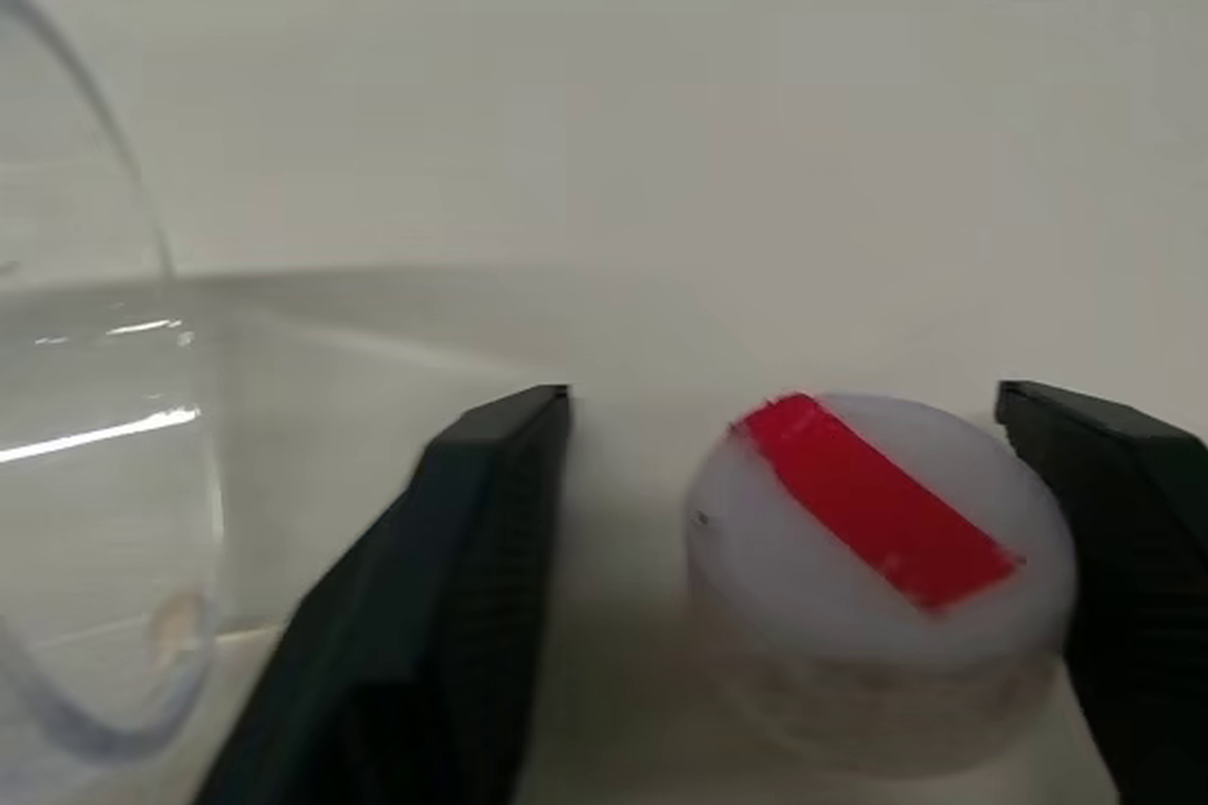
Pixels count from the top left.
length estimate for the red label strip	2.7 cm
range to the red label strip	7.6 cm
